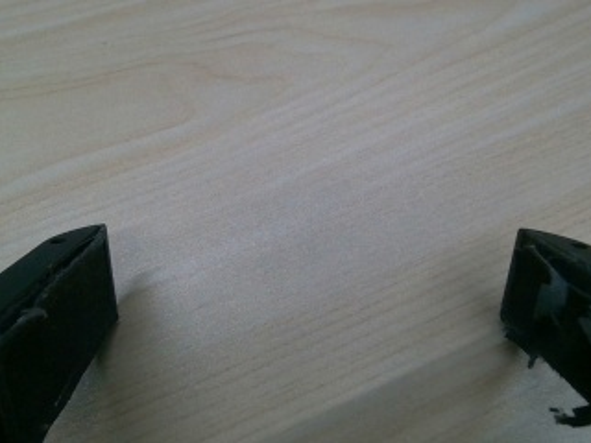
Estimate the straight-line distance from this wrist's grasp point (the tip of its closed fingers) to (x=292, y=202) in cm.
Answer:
1.4

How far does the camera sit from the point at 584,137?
0.405ft

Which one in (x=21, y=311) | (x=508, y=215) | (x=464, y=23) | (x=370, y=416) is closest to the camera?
(x=21, y=311)

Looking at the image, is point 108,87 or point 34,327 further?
point 108,87

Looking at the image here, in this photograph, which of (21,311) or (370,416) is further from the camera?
(370,416)

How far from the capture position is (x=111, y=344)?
96 millimetres

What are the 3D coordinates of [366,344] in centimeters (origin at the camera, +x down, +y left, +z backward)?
(3.0, -1.7, -9.8)

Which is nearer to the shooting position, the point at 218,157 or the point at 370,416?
the point at 370,416

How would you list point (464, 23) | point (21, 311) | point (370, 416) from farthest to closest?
point (464, 23) → point (370, 416) → point (21, 311)

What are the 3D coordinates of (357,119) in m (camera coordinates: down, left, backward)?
(-0.032, -0.019, -0.128)

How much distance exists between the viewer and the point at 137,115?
0.126 metres

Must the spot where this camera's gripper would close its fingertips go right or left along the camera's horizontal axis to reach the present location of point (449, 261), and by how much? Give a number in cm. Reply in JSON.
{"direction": "right", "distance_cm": 3.8}

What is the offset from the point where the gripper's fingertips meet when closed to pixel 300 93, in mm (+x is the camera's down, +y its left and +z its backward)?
(-50, 1, -18)

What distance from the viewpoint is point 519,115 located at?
0.127 meters

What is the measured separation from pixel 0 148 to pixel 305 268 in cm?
10.1

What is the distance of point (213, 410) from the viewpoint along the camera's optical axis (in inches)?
3.56

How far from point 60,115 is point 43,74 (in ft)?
0.067

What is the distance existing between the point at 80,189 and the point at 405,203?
9.4cm

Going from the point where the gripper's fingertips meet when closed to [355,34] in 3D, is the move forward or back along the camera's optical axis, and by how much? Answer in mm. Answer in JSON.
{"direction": "forward", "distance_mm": 30}

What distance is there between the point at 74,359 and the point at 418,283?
0.081 meters

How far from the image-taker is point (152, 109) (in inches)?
4.99

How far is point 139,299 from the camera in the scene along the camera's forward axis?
0.101 m

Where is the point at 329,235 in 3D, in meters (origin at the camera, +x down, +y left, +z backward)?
(0.004, -0.009, -0.110)

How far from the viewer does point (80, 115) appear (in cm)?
12.5

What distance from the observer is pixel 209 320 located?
99 mm

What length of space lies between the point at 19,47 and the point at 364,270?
0.142 metres

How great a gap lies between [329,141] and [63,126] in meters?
0.084
